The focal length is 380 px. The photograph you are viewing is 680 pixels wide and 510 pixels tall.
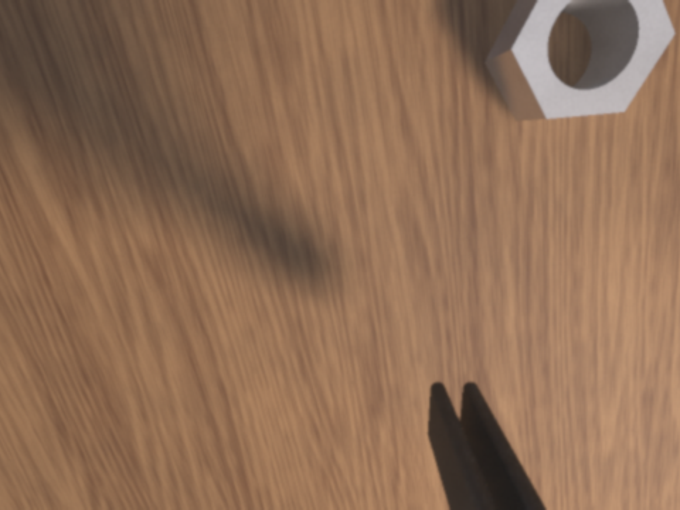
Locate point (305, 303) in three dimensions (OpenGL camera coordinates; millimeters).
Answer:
(-12, -16, -126)

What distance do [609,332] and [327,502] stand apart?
12.1 centimetres

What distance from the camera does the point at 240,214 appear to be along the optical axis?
0.12 metres

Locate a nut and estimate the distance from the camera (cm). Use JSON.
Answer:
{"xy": [609, 65], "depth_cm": 9.7}

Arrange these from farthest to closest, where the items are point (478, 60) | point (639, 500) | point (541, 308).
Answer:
point (639, 500)
point (541, 308)
point (478, 60)

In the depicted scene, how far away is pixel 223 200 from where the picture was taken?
0.379 ft

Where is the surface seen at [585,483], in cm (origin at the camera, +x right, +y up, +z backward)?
(9.5, -8.9, -15.0)

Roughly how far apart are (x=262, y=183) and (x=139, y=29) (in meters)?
0.05

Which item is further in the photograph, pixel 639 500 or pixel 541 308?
pixel 639 500

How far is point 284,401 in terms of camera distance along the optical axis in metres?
0.14

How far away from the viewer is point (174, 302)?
125 mm

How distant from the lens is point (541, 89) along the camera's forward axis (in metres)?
0.09

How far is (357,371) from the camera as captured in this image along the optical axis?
0.13m

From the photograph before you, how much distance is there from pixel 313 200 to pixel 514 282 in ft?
0.23

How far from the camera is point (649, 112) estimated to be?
0.361 ft

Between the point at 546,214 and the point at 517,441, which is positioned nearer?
the point at 546,214

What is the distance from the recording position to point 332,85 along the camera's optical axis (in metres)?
0.11

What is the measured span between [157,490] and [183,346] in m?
0.07
